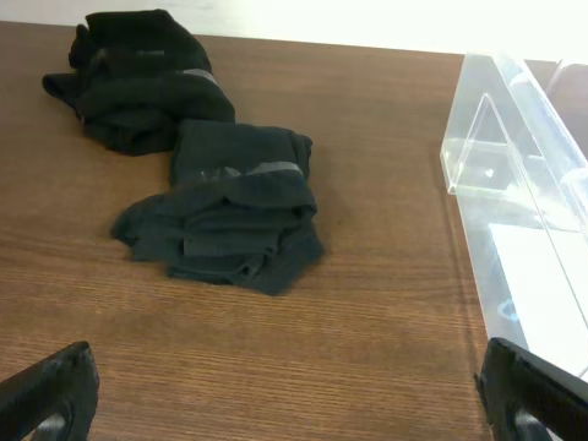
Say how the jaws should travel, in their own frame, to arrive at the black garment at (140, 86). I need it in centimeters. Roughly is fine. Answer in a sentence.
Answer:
The arm brings its fingertips to the black garment at (140, 86) by translating the gripper 13cm to the left, 3cm up and 30cm forward.
